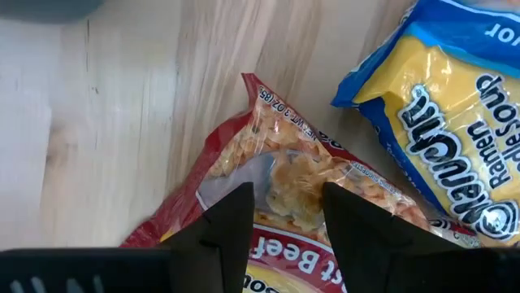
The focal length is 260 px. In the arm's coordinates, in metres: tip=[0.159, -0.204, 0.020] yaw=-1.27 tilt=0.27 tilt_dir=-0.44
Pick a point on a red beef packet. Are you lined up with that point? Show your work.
Red beef packet: at (284, 174)
Where the gripper would land: (286, 194)
Offset right in the image ~ -0.001 m
Offset up in the image ~ 0.009 m
Image right, in the arm's axes = (cos(yaw), sin(yaw)) = (cos(-1.27), sin(-1.27)) = (0.296, -0.955)
Image up, in the arm's axes = (-sin(yaw), cos(yaw)) = (0.955, 0.296)
Move = offset right * image right + offset up * image up = -0.001 * (0.296, -0.955) + 0.009 * (0.955, 0.296) = (0.008, 0.004) m
New position = tip + move = (0.159, -0.204) + (0.008, 0.004) = (0.167, -0.200) m
Distance to move = sqrt(0.008**2 + 0.004**2) = 0.009 m
Lined up (within 0.02 m)? 0.009 < 0.02, so yes
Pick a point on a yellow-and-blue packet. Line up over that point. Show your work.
Yellow-and-blue packet: at (443, 131)
Where the gripper would land: (286, 194)
Offset right in the image ~ 0.066 m
Offset up in the image ~ 0.026 m
Image right, in the arm's axes = (cos(yaw), sin(yaw)) = (cos(-1.27), sin(-1.27)) = (0.296, -0.955)
Image up, in the arm's axes = (-sin(yaw), cos(yaw)) = (0.955, 0.296)
Move = offset right * image right + offset up * image up = 0.066 * (0.296, -0.955) + 0.026 * (0.955, 0.296) = (0.044, -0.055) m
New position = tip + move = (0.159, -0.204) + (0.044, -0.055) = (0.203, -0.259) m
Distance to move = sqrt(0.044**2 + (-0.055)**2) = 0.070 m
Lined up to begin with (within 0.02 m)? 0.070 >= 0.02, so no
